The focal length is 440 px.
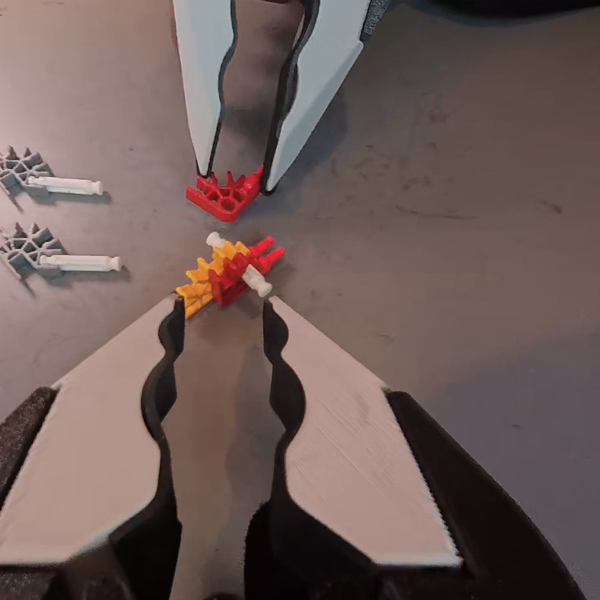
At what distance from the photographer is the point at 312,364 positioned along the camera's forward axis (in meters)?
0.105

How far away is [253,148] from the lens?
0.225m

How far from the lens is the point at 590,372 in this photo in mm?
188

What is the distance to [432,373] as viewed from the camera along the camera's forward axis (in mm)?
179

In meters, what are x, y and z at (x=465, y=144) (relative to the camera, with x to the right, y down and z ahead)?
(0.076, -0.073, 0.241)

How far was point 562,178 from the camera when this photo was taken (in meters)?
0.236

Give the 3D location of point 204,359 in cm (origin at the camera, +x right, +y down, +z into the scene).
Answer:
(-3.9, 2.4, 16.9)

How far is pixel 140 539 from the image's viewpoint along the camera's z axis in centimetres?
6.1

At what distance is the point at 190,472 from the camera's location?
0.486 feet

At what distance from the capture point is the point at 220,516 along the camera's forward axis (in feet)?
0.467

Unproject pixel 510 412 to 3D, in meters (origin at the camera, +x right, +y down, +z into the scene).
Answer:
(0.076, 0.044, 0.176)

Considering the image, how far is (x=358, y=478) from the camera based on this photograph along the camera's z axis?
75 mm
